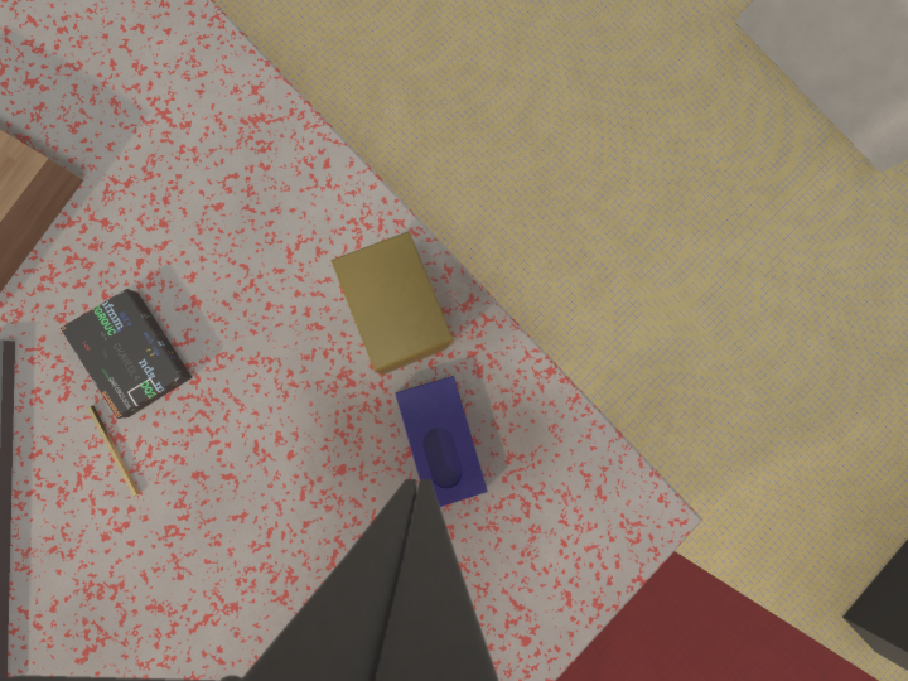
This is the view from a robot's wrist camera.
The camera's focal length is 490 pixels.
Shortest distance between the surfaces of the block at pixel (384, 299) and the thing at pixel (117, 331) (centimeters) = 8.9
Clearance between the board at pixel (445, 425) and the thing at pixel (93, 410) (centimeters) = 13.3
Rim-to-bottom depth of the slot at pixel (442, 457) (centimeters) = 0.5
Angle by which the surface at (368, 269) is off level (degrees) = 0
